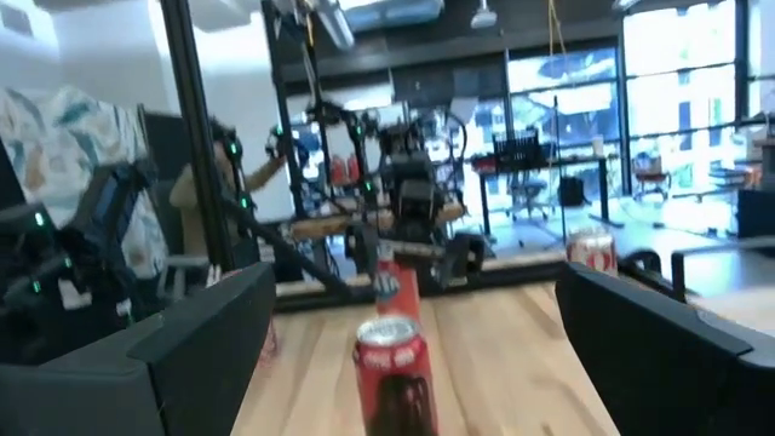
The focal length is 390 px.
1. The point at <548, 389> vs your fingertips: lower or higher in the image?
lower
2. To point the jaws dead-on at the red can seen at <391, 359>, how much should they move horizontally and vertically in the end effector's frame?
left: 0.009 m, down: 0.163 m
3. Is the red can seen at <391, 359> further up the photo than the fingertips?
no
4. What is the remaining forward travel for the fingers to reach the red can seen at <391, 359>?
0.158 m
